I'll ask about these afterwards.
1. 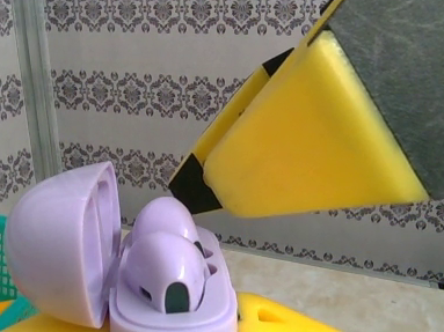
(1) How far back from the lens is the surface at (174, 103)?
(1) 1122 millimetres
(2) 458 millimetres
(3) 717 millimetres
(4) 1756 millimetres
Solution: 3
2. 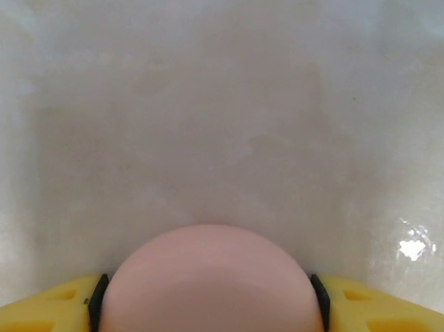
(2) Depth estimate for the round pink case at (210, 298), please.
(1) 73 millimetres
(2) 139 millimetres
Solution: 1
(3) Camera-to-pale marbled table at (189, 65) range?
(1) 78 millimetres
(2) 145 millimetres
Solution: 1
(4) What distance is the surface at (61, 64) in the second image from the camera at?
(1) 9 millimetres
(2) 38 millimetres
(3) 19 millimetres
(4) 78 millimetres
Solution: 4
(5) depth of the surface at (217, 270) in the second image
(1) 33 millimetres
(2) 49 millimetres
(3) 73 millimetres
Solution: 3
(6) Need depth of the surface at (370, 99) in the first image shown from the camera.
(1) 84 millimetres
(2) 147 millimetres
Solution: 1
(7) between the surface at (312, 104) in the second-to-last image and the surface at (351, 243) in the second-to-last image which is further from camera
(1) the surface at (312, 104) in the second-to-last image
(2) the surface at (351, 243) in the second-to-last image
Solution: 2
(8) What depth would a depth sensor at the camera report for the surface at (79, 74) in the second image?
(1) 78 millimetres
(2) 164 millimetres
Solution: 1
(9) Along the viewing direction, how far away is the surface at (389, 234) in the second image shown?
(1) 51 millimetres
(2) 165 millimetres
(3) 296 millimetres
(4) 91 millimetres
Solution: 4
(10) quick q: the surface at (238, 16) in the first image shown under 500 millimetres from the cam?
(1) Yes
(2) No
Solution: 2
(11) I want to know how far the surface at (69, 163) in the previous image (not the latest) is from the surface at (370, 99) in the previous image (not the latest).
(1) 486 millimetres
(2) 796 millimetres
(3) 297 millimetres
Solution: 2
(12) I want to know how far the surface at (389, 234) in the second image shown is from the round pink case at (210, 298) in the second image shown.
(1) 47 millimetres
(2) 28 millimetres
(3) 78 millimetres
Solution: 1
